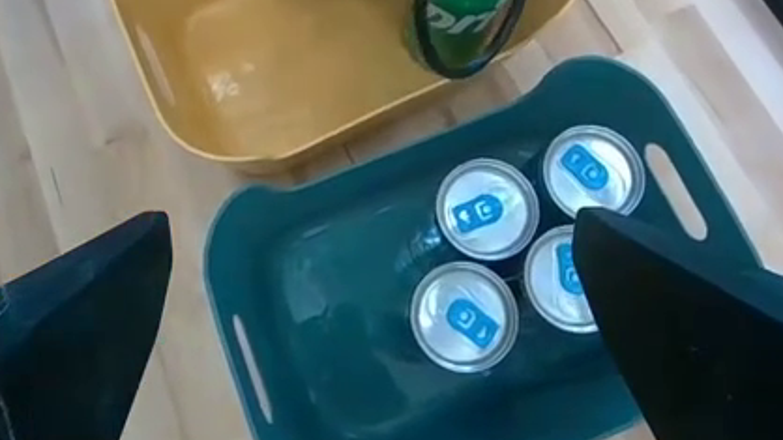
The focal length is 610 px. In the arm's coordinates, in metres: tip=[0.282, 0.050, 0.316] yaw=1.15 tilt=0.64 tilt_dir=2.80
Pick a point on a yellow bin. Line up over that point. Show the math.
Yellow bin: at (295, 49)
Spot straight below the gripper: (371, 294)
Error right in the picture ≈ -0.056 m
Error up in the picture ≈ 0.186 m
Picture right, in the arm's axes = (cos(yaw), sin(yaw)) = (cos(1.15), sin(1.15)) = (0.408, 0.913)
Picture up, in the arm's axes = (-sin(yaw), cos(yaw)) = (-0.913, 0.408)
Move = error right * picture right + error up * picture up = -0.056 * (0.408, 0.913) + 0.186 * (-0.913, 0.408) = (-0.193, 0.025) m
Target = tip + move = (0.282, 0.050) + (-0.193, 0.025) = (0.089, 0.075) m
Distance to move = sqrt((-0.193)^2 + 0.025^2) = 0.195 m
Already lined up (within 0.02 m)? 0.195 >= 0.02, so no
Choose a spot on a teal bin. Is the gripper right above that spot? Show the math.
Teal bin: at (295, 349)
Spot straight below the gripper: (371, 294)
Error right in the picture ≈ -0.053 m
Error up in the picture ≈ -0.037 m
Picture right, in the arm's axes = (cos(yaw), sin(yaw)) = (cos(1.15), sin(1.15)) = (0.408, 0.913)
Picture up, in the arm's axes = (-sin(yaw), cos(yaw)) = (-0.913, 0.408)
Move = error right * picture right + error up * picture up = -0.053 * (0.408, 0.913) + (-0.037) * (-0.913, 0.408) = (0.012, -0.063) m
Target = tip + move = (0.282, 0.050) + (0.012, -0.063) = (0.294, -0.013) m
Distance to move = sqrt(0.012^2 + (-0.063)^2) = 0.064 m
Lined up (within 0.02 m)? 0.064 >= 0.02, so no
